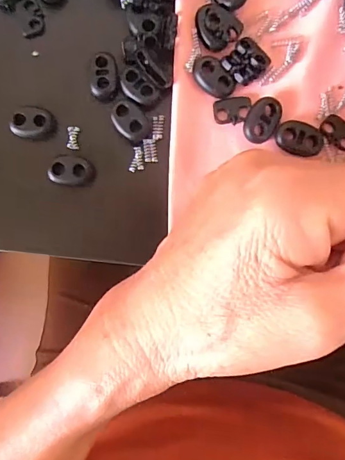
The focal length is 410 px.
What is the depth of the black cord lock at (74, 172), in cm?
20.0
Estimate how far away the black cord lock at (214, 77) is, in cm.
19.3
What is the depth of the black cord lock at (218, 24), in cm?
19.2
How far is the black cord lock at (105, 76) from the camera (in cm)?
20.1
